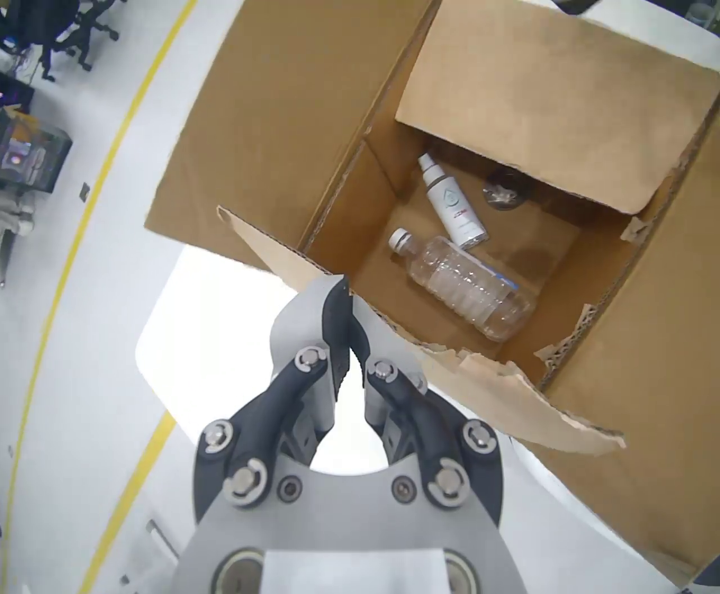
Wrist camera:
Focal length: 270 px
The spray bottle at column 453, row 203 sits 32.3 centimetres from the camera.
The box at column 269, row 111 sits 19.6 centimetres from the camera.
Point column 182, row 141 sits 17.6 centimetres from the camera.
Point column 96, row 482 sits 164.4 centimetres from the camera.
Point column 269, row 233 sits 24.1 centimetres from the camera.
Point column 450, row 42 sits 22.2 centimetres from the camera.
